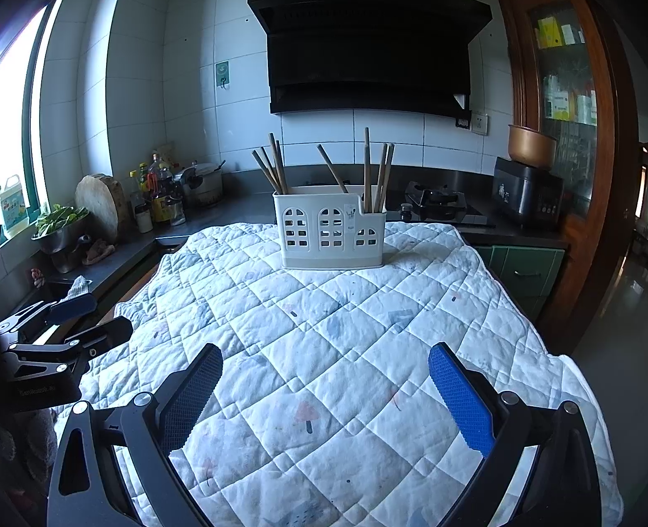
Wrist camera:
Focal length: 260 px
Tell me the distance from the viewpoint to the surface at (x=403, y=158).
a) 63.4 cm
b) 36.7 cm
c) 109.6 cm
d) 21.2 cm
c
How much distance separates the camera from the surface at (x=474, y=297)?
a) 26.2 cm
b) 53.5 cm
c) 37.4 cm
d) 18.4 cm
c
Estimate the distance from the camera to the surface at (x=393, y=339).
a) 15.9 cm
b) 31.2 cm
b
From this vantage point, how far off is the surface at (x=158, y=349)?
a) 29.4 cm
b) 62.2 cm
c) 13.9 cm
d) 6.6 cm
a
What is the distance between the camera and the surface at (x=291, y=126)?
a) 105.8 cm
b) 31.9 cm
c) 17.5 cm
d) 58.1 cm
a
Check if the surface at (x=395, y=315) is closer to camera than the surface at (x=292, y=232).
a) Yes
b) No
a
